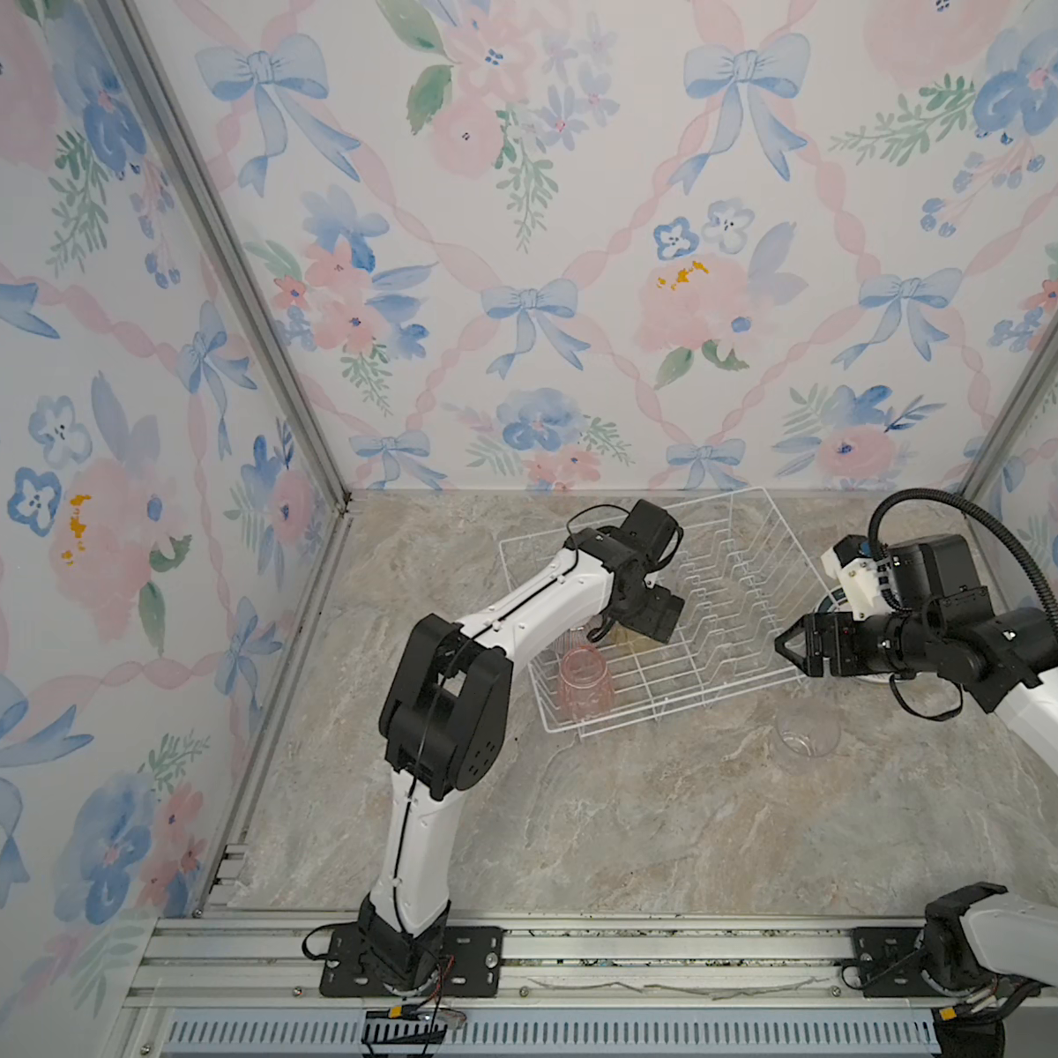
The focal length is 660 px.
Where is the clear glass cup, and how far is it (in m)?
(805, 740), 0.925 m
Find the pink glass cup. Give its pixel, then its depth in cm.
(585, 689), 87.1 cm
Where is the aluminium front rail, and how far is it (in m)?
(566, 991), 0.742 m
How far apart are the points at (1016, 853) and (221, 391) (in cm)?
122.2
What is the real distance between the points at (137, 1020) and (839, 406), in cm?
125.6
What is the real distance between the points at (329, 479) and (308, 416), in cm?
13.6
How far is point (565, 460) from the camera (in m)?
1.209
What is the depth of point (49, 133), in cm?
63.8
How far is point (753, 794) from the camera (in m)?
0.884
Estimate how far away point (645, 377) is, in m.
1.082
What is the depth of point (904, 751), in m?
0.918
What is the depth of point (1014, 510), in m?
1.157
